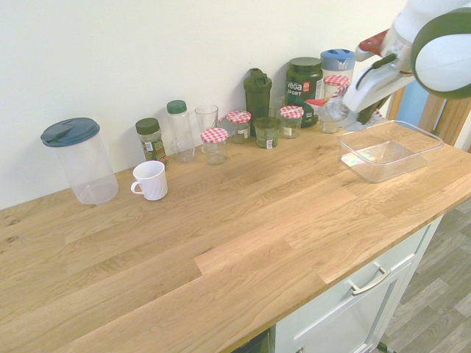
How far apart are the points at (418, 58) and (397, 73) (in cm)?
14.2
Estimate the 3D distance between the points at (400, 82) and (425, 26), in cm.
20.0
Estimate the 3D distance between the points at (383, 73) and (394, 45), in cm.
4.3
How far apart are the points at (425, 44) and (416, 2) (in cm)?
11.4
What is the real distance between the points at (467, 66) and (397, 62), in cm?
16.9
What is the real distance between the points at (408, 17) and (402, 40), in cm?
3.1
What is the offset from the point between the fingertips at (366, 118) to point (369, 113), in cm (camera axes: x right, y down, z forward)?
-0.7, -0.4, -3.3
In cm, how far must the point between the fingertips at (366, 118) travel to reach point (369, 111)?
3.9
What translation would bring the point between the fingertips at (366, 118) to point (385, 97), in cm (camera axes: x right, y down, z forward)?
0.6, -2.7, -7.4
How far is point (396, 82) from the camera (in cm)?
51.4
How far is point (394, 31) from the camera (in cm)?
45.3
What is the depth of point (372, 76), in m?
0.466
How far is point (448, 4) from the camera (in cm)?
37.6
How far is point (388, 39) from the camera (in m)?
0.470
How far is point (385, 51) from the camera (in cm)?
48.0
